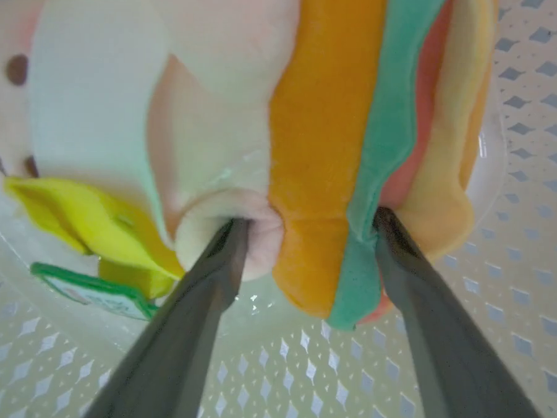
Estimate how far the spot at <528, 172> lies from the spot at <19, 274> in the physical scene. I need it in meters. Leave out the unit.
0.252
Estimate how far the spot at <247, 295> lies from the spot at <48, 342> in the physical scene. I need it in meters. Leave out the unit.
0.105
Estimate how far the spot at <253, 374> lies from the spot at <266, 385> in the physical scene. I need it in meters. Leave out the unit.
0.011
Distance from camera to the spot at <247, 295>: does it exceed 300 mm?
No.
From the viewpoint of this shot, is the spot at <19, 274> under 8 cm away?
No.
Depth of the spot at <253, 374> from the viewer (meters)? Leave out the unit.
0.162
